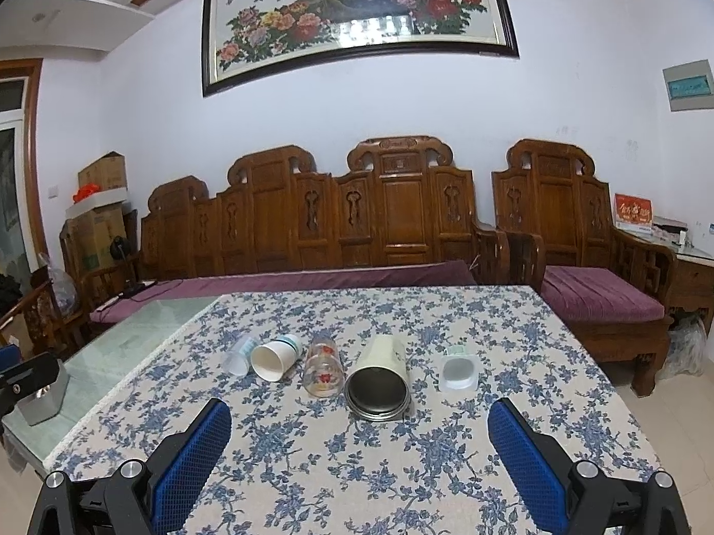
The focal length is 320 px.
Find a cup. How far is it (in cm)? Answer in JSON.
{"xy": [272, 358], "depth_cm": 53.1}
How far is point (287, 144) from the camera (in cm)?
150.1
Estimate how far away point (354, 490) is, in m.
0.326
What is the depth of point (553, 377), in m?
0.464
